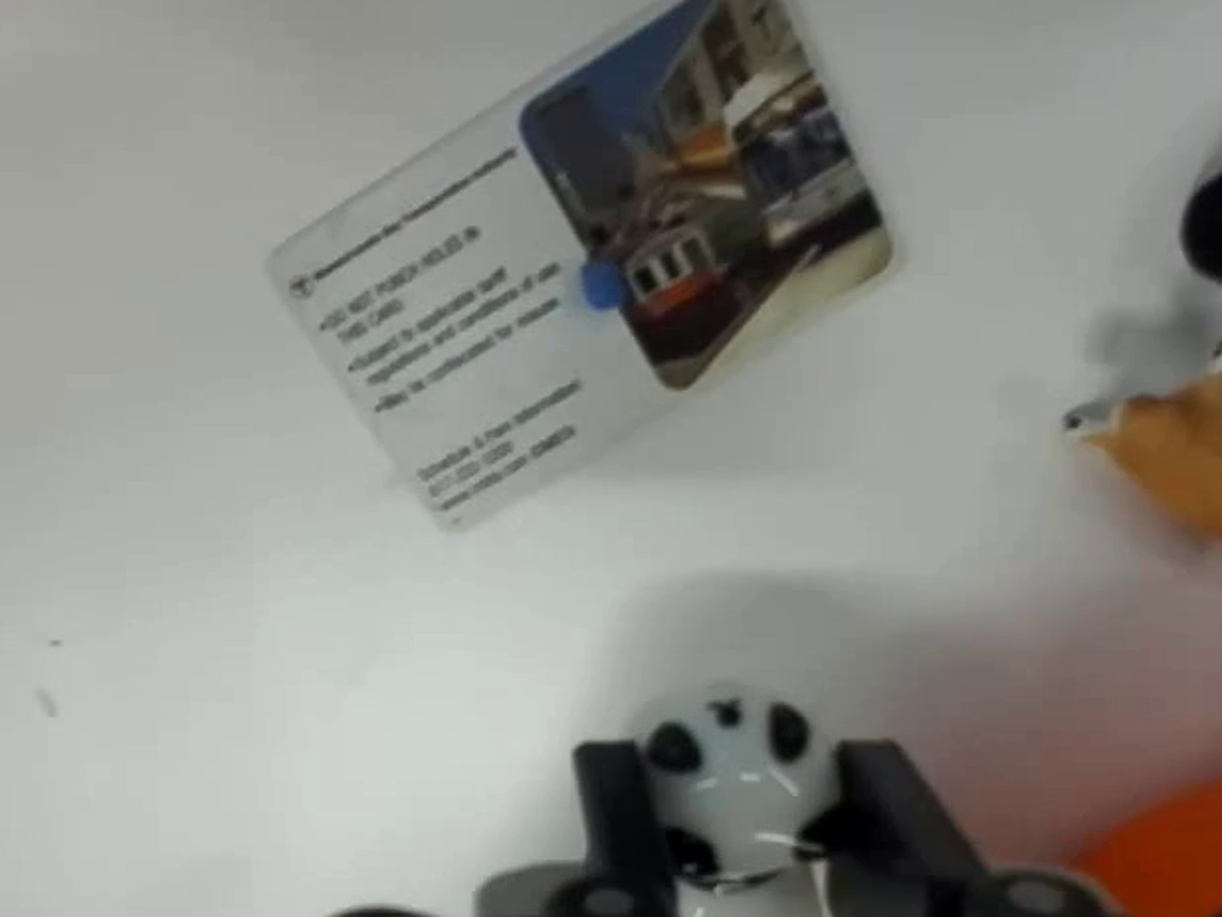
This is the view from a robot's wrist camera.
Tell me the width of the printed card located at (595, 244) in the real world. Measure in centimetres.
~5.3 centimetres.
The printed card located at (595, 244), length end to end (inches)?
~3.3 inches.
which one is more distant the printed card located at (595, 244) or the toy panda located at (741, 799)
The printed card.
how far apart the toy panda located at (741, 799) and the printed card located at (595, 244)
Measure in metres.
~0.101 metres.
